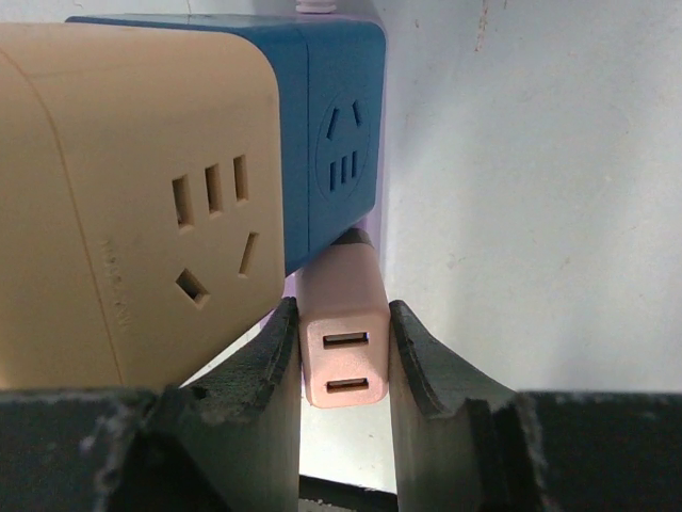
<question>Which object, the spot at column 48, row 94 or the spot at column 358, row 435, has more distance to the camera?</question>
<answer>spot at column 358, row 435</answer>
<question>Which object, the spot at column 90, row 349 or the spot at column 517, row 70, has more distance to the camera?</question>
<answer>spot at column 517, row 70</answer>
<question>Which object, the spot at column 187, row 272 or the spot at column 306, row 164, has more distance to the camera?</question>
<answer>spot at column 306, row 164</answer>
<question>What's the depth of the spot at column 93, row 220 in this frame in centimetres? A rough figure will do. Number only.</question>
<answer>7</answer>
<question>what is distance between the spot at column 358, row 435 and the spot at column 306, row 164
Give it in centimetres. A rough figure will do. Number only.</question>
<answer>19</answer>
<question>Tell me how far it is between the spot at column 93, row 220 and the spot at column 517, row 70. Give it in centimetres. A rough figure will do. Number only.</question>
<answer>15</answer>
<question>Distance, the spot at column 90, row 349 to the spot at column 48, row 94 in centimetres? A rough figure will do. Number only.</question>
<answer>4</answer>
